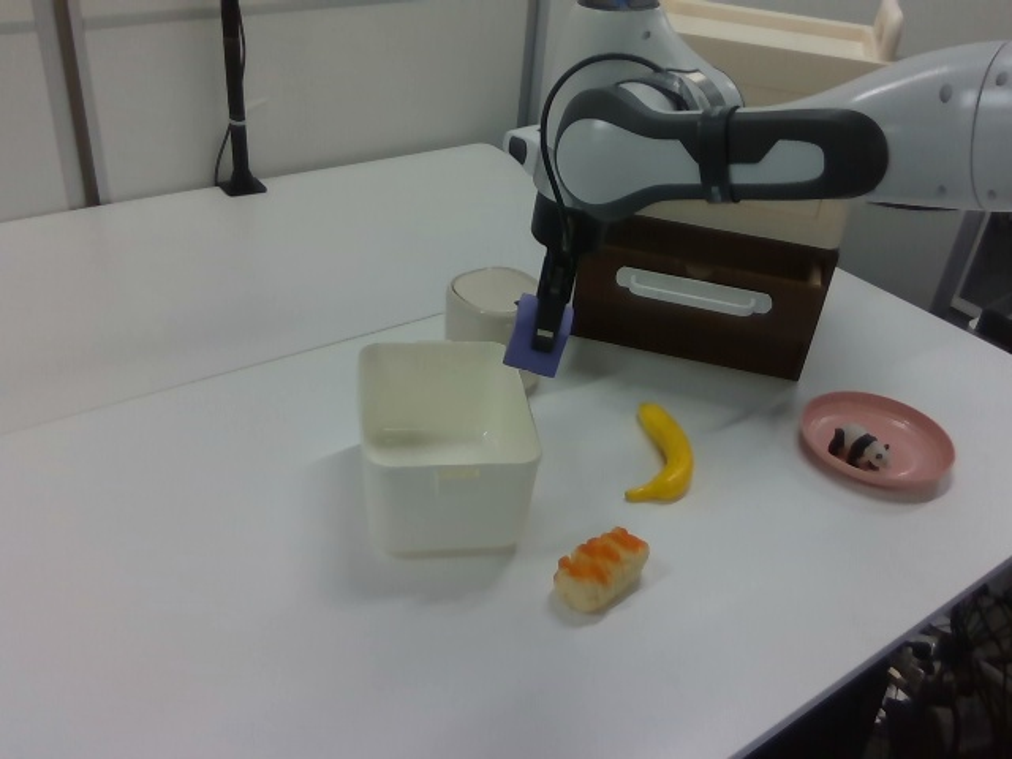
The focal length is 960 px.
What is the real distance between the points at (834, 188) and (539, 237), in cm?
34.1
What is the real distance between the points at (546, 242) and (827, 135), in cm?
34.3
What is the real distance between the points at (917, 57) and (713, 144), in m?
0.143
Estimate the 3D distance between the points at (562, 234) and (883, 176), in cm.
34.1
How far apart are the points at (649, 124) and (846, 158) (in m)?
0.144
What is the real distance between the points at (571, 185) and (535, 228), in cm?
18.2
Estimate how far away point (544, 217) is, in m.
0.916
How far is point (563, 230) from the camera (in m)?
0.911
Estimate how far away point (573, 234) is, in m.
0.913
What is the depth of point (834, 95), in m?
0.644
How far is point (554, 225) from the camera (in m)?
0.912
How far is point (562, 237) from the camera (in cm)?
91.7
